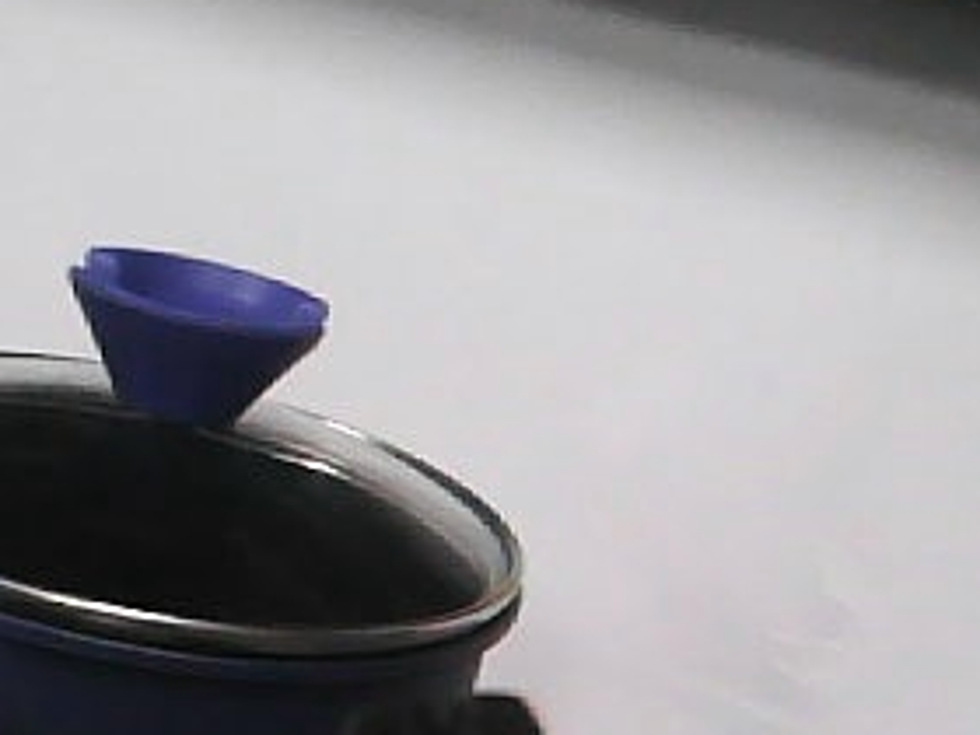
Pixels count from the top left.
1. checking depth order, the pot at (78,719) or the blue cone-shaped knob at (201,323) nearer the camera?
The pot
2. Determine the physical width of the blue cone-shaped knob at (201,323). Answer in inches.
About 2.0 in
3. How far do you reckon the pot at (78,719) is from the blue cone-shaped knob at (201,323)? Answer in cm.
About 9.3 cm
